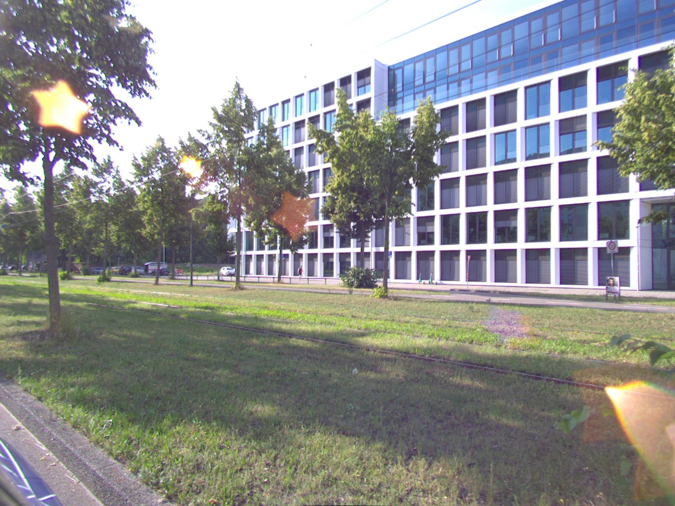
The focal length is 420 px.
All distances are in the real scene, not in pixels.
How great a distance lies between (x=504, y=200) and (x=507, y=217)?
148cm

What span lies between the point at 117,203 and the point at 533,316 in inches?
1373

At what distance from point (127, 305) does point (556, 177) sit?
3225 cm

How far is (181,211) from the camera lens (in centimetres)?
2944

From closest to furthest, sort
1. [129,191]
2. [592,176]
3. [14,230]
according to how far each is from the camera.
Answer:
[592,176] → [129,191] → [14,230]

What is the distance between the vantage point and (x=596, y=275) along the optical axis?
3173cm

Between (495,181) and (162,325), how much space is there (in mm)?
33688

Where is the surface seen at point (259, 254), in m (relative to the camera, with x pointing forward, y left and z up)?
(59.97, 10.98, -0.18)

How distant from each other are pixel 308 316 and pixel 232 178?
15565mm

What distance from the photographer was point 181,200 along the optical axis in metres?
29.3

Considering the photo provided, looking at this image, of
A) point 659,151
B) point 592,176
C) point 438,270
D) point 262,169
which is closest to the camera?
point 659,151

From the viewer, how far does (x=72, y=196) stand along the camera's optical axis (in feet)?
117

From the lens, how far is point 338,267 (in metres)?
50.1

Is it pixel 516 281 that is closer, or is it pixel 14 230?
pixel 516 281

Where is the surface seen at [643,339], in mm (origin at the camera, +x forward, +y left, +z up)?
(7748, -5729, -1572)

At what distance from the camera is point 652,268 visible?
102 feet

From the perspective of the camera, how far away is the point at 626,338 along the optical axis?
7.72 metres

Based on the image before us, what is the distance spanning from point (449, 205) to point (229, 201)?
76.1 ft

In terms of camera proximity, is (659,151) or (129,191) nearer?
(659,151)

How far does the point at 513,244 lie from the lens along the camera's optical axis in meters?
36.0

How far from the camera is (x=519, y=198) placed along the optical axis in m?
35.9

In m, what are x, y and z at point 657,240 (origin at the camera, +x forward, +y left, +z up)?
(30.88, -23.89, 0.86)

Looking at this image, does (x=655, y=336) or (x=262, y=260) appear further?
(x=262, y=260)
